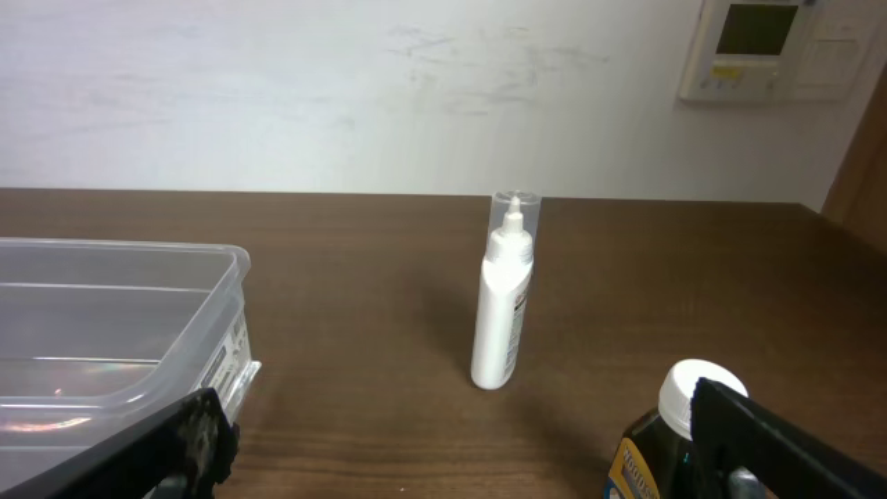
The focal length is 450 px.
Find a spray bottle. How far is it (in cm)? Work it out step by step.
Pixel: (502, 294)
Edge pixels: (480, 286), (527, 294)
Size in pixels = √((527 - 480)² + (294 - 286)²) = 48 px
True size ≈ 3.1 cm
Distance = focal length × true size / size in pixels = 450 × 3.1 / 48 = 29.1 cm
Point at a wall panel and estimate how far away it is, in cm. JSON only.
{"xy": [761, 49], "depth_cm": 55.0}
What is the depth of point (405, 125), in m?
0.579
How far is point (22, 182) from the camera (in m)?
0.597
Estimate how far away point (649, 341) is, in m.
0.374
